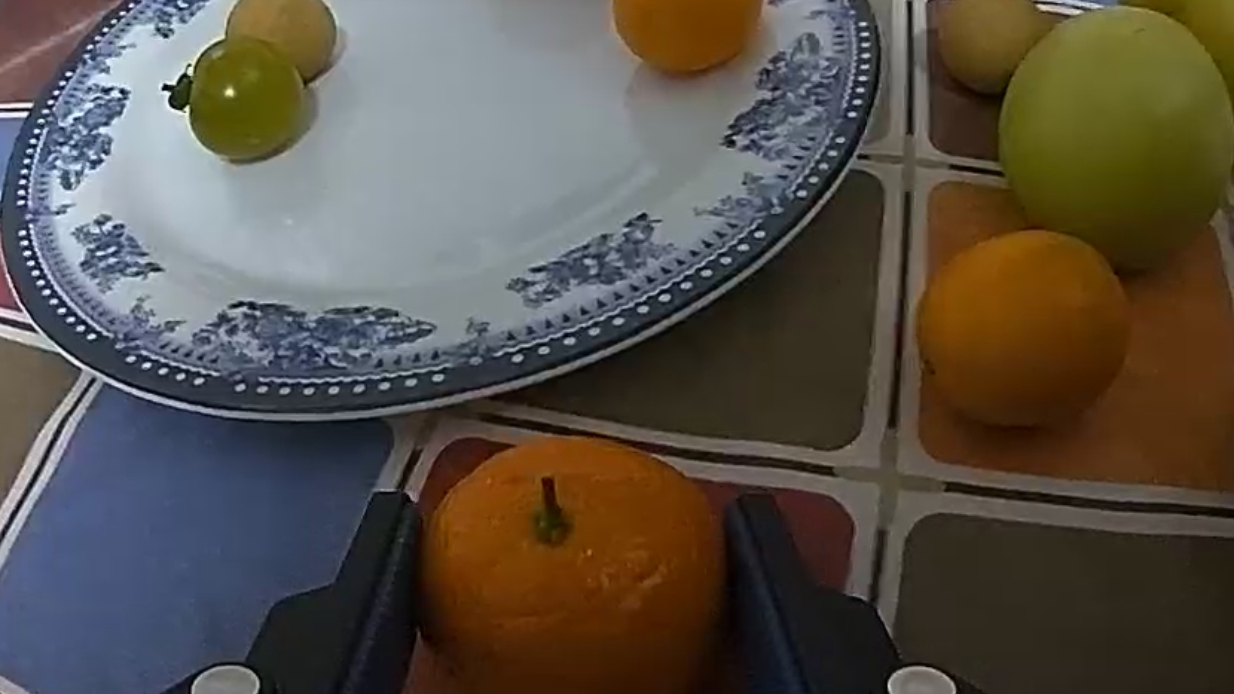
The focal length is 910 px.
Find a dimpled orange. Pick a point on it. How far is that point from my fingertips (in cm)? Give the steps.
Where the fingertips would meet: at (568, 523), depth: about 13.1 cm
Dimpled orange: at (576, 586), depth: about 9.8 cm
Ahead = object depth - fingertip depth = 9.8 - 13.1 = -3.3 cm
Right of the fingertips: about 0.1 cm
Down from the fingertips: about -0.1 cm
Total distance = sqrt(ahead^2 + right^2 + down^2) = sqrt((-3.3)^2 + 0.1^2 + (-0.1)^2) = 3.3 cm
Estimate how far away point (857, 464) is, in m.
0.14
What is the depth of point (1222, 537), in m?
0.12
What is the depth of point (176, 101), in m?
0.20
